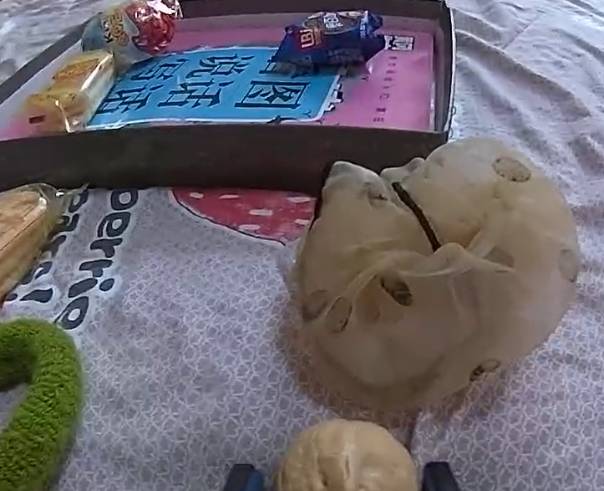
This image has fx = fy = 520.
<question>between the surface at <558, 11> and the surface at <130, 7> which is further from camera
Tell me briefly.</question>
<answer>The surface at <558, 11>, it's more distant.</answer>
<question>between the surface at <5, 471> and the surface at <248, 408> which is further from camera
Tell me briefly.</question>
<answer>The surface at <248, 408>, it's more distant.</answer>
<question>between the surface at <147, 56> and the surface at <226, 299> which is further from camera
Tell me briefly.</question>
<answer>The surface at <147, 56>, it's more distant.</answer>
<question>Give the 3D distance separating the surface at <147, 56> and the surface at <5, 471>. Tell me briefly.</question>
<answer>Estimated: 33.2cm.</answer>
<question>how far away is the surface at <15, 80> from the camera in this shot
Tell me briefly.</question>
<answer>It's 33.4cm away.</answer>
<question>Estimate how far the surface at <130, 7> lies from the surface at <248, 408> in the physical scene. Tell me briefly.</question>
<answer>Looks like 33.2cm.</answer>
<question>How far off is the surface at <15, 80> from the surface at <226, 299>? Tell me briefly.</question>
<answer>Somewhere around 29.5cm.</answer>
